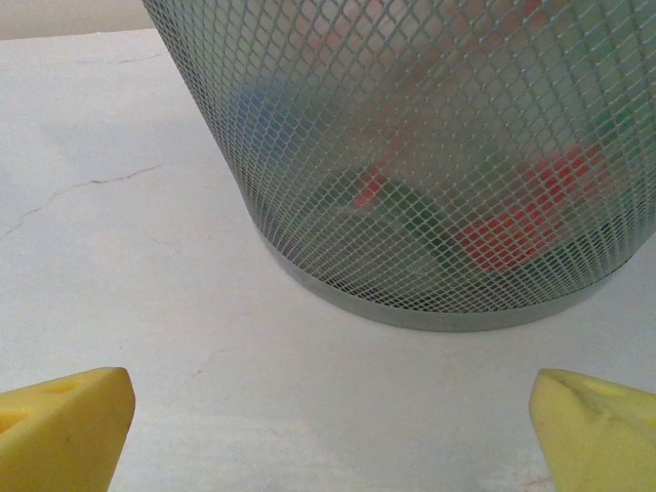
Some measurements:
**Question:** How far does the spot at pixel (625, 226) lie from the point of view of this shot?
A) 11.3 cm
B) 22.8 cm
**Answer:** A

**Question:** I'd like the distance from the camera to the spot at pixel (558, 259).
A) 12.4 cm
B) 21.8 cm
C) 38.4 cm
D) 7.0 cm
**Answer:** A

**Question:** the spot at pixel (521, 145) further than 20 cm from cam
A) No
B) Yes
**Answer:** A

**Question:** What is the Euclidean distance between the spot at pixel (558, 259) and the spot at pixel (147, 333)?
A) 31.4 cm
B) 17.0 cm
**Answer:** B

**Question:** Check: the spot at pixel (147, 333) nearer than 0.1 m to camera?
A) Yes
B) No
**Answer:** B

